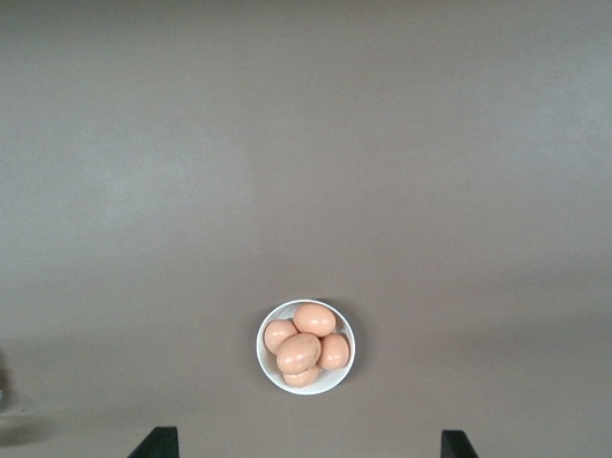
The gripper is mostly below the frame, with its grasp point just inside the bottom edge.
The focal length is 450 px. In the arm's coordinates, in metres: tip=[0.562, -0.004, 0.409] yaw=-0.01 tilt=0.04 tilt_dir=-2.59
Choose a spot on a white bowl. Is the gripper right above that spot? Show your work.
White bowl: pixel (329, 379)
Spot straight below the gripper: (342, 279)
Error right in the image ~ -0.017 m
Error up in the image ~ -0.118 m
Image right, in the arm's axes = (cos(yaw), sin(yaw)) = (cos(-0.01), sin(-0.01)) = (1.000, -0.010)
Image up, in the arm's axes = (-sin(yaw), cos(yaw)) = (0.010, 1.000)
Move = error right * image right + error up * image up = -0.017 * (1.000, -0.010) + (-0.118) * (0.010, 1.000) = (-0.018, -0.118) m
Goal = tip + move = (0.562, -0.004) + (-0.018, -0.118) = (0.544, -0.122) m
Length of the move = sqrt((-0.018)**2 + (-0.118)**2) = 0.119 m
Lined up (within 0.02 m)? 0.119 >= 0.02, so no
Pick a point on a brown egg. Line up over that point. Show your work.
Brown egg: pixel (297, 356)
Spot straight below the gripper: (342, 279)
Error right in the image ~ -0.050 m
Error up in the image ~ -0.079 m
Image right, in the arm's axes = (cos(yaw), sin(yaw)) = (cos(-0.01), sin(-0.01)) = (1.000, -0.010)
Image up, in the arm's axes = (-sin(yaw), cos(yaw)) = (0.010, 1.000)
Move = error right * image right + error up * image up = -0.050 * (1.000, -0.010) + (-0.079) * (0.010, 1.000) = (-0.051, -0.079) m
Goal = tip + move = (0.562, -0.004) + (-0.051, -0.079) = (0.511, -0.083) m
Length of the move = sqrt((-0.051)**2 + (-0.079)**2) = 0.094 m
Lined up before moving (within 0.02 m)? 0.094 >= 0.02, so no
